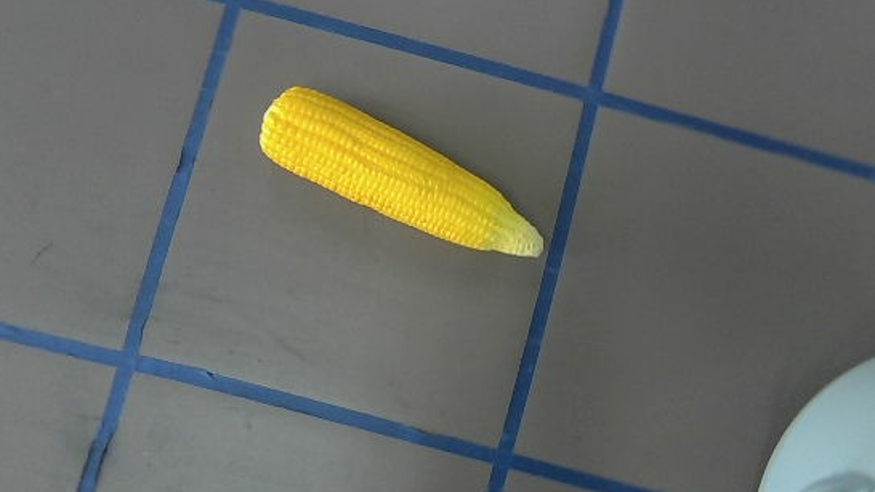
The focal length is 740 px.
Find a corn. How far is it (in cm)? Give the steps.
Pixel: (316, 137)
Opposite edges: (266, 112), (542, 245)
Span in pixels = √((542 − 266)² + (245 − 112)²) = 306 px
Physical span ≈ 18.1 cm
Depth = focal length × physical span / span in pixels = 740 × 18.1 / 306 = 43.8 cm
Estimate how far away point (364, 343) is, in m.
0.465
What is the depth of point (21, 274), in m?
0.457
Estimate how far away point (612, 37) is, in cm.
48.9
